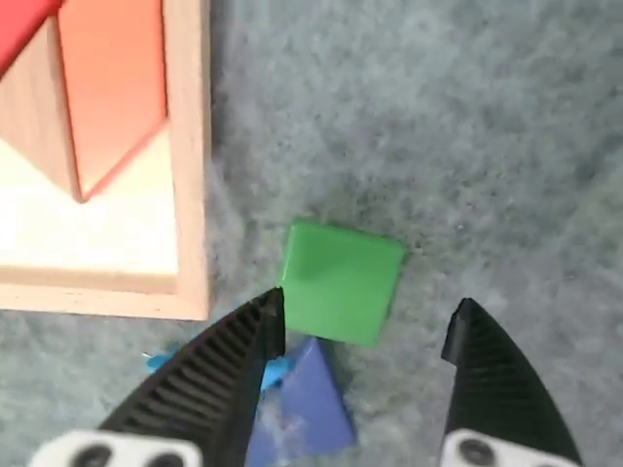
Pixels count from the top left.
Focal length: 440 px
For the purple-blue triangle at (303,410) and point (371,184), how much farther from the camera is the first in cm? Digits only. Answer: 2.3
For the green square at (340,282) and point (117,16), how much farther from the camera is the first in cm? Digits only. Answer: 2.5
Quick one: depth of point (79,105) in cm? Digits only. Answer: 12.1
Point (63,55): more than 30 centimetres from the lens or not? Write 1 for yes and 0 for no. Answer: 0
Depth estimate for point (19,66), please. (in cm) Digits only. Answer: 11.7
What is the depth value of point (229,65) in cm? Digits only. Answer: 12.3
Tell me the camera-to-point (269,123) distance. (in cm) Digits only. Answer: 12.8
